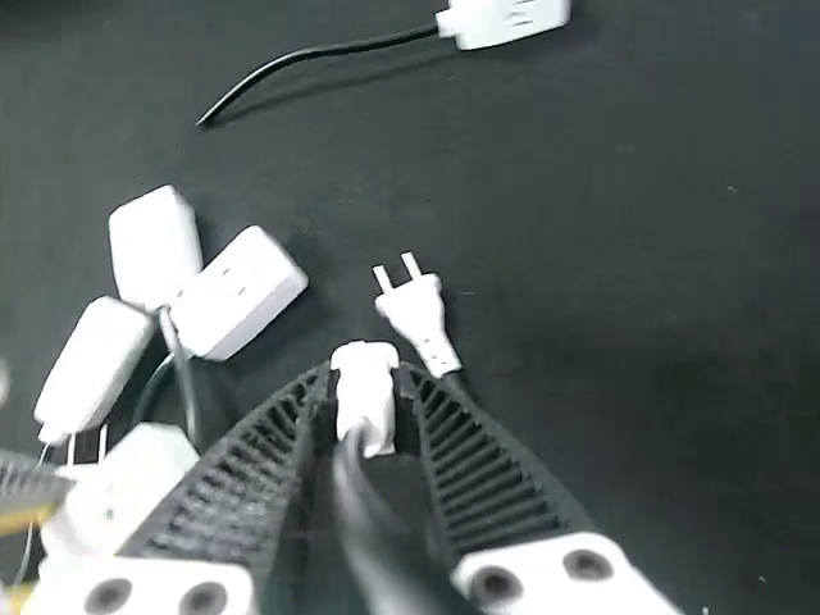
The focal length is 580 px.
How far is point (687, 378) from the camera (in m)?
0.20
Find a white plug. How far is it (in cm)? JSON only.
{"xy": [251, 281], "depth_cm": 22.2}
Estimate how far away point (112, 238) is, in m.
0.25
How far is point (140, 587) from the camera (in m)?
0.07
